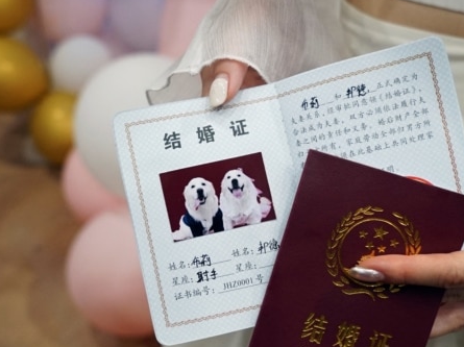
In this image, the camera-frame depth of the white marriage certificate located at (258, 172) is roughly 47.3 cm.
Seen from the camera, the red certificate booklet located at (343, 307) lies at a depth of 47.4 cm.
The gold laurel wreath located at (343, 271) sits 47.1 cm from the camera.
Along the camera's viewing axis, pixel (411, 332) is 47.9 cm out.
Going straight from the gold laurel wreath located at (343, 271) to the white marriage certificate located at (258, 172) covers 6.7 cm.
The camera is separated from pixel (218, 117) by 47.4 cm.
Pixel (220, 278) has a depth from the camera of 47.7 cm.
